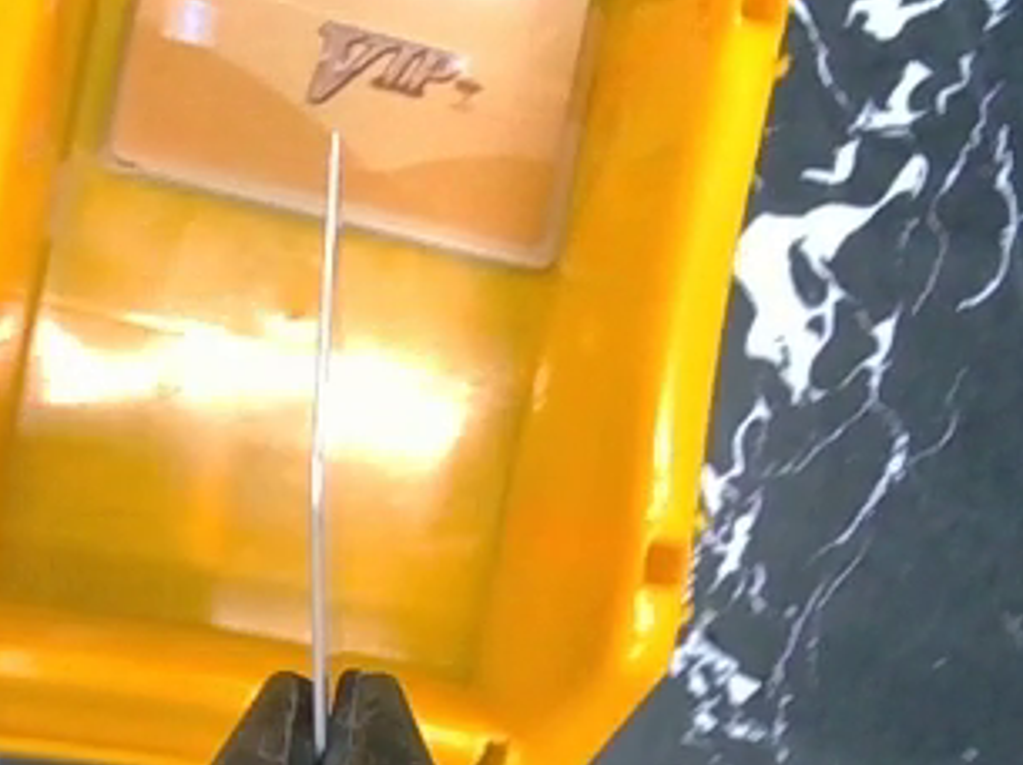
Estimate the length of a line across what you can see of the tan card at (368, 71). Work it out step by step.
True size ≈ 8.7 cm
Edges: (136, 13), (575, 123)
Size in pixels = √((575 - 136)² + (123 - 13)²) = 453 px
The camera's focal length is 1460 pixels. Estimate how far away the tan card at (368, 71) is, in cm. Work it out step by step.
Distance from the camera = focal length × true size / size in pixels = 1460 × 8.7 / 453 = 28.0 cm
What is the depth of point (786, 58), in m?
0.305
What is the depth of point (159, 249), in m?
0.280
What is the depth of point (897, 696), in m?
0.318
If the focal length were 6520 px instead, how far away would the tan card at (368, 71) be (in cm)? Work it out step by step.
Distance from the camera = focal length × true size / size in pixels = 6520 × 8.7 / 453 = 125.2 cm
